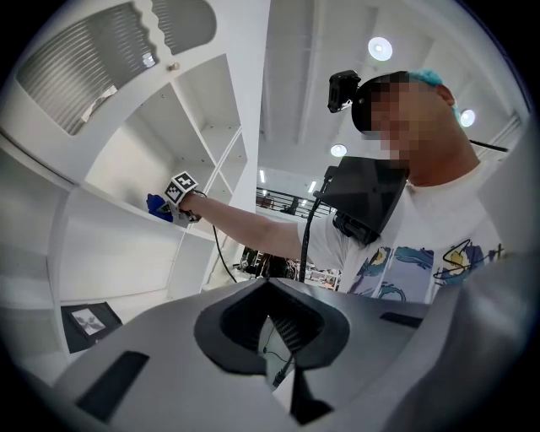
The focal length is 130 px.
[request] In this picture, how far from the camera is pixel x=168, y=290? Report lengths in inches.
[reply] 25.2 in
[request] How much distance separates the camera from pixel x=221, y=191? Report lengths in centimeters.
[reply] 80.5 cm
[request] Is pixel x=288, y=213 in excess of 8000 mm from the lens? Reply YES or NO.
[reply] NO
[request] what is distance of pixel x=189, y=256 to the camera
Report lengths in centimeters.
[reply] 71.1 cm
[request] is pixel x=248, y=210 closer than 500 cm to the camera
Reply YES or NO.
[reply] YES
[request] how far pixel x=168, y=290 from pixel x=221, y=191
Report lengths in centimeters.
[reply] 76.4 cm
